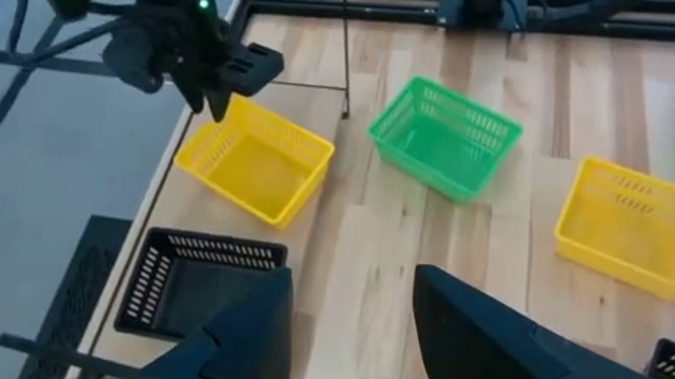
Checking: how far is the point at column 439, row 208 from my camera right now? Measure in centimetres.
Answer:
Approximately 59.7 centimetres.
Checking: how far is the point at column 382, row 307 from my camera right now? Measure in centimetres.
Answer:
Approximately 54.1 centimetres.
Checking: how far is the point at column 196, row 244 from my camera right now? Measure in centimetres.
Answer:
Approximately 50.4 centimetres.
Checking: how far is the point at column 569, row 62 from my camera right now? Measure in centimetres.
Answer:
Approximately 69.6 centimetres.
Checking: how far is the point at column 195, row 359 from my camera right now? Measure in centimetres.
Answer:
Approximately 6.3 centimetres.
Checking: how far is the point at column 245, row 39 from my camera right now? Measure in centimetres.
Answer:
Approximately 77.5 centimetres.
